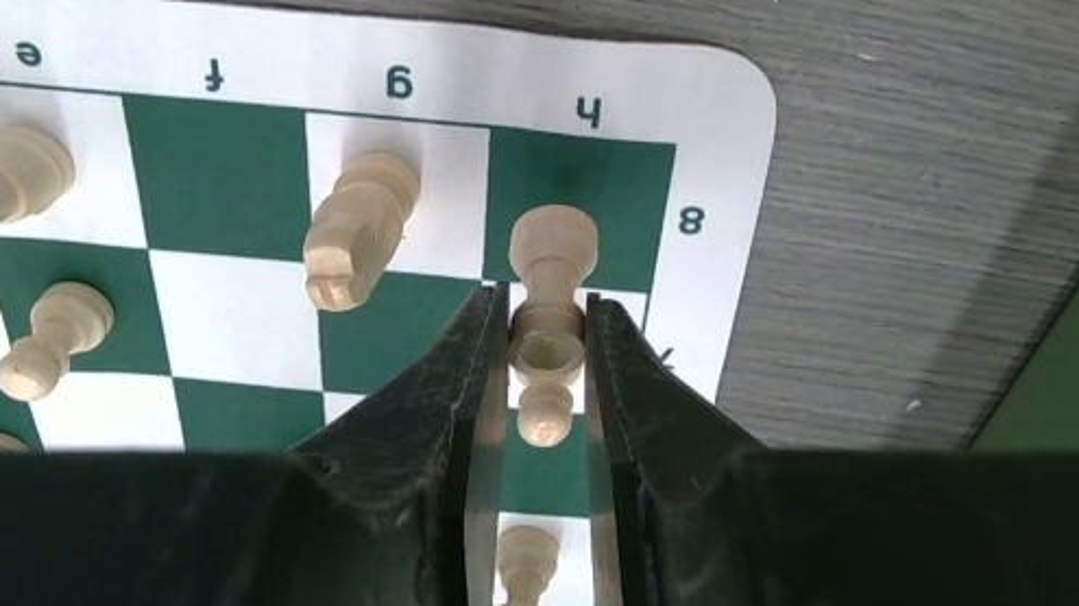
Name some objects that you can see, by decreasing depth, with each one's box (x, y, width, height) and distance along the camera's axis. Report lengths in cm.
1. dark green object: [174, 379, 151, 72]; 21.0 cm
2. dark green object: [318, 272, 157, 123]; 19.8 cm
3. dark green object: [122, 96, 190, 166]; 17.7 cm
4. dark green object: [484, 129, 190, 163]; 17.5 cm

